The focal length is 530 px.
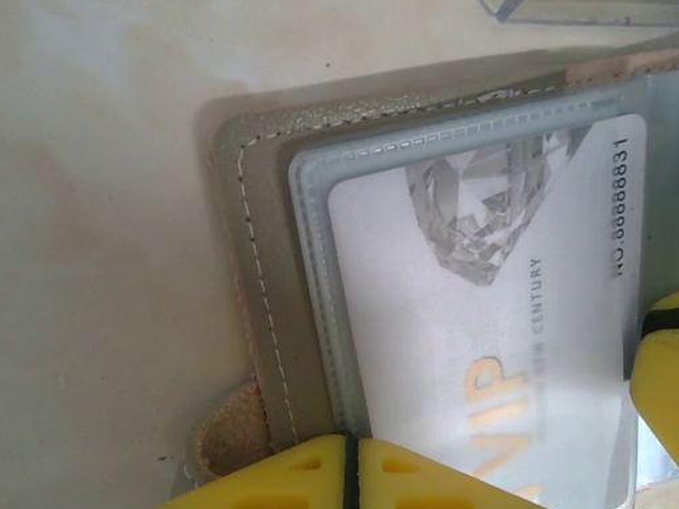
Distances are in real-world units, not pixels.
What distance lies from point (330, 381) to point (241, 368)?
1.5 centimetres

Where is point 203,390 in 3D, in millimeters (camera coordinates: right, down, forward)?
(-22, 22, 85)

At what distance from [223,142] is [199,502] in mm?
49

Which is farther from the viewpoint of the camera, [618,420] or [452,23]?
[618,420]

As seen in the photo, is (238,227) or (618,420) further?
(618,420)

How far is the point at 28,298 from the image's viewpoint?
0.238 feet

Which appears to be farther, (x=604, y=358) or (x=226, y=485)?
(x=604, y=358)

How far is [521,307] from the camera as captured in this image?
9.0cm

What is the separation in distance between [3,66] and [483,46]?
6.7 centimetres

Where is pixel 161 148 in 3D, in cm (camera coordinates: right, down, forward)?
(-2.4, -1.4, 7.3)

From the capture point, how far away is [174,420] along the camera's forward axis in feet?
0.277

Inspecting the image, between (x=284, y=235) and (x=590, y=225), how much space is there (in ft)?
0.171

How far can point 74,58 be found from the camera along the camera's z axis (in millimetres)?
67

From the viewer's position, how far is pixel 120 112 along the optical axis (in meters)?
0.070

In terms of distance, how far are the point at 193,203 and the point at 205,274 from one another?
0.036 ft

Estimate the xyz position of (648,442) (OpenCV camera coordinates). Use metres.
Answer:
(0.067, 0.041, 0.110)

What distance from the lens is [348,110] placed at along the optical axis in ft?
0.262

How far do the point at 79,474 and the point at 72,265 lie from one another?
35mm

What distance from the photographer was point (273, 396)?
86mm

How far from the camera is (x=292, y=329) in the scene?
0.083 metres

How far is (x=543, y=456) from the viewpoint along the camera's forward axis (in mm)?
101
